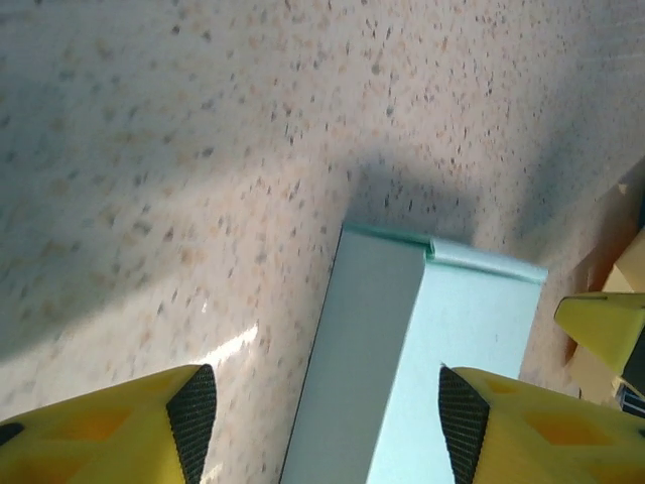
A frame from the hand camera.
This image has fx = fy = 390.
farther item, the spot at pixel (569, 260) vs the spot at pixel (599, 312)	The spot at pixel (569, 260).
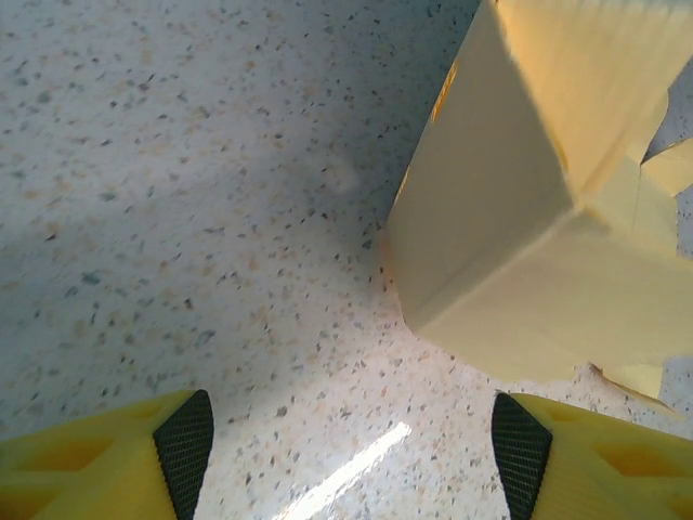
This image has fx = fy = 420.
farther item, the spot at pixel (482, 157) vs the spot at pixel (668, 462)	The spot at pixel (482, 157).
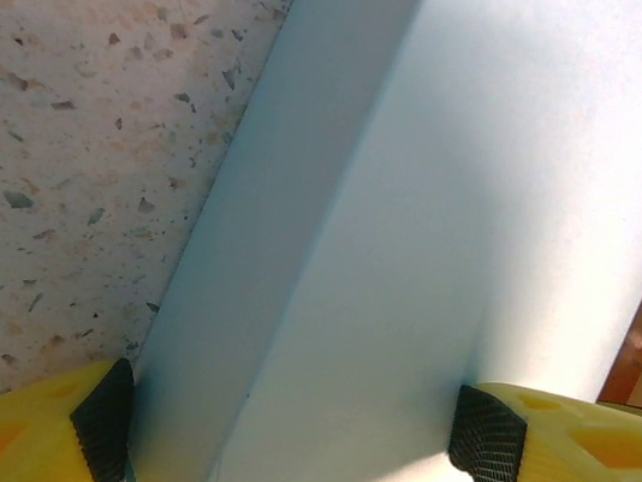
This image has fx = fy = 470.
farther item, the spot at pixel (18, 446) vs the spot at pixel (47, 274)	The spot at pixel (47, 274).
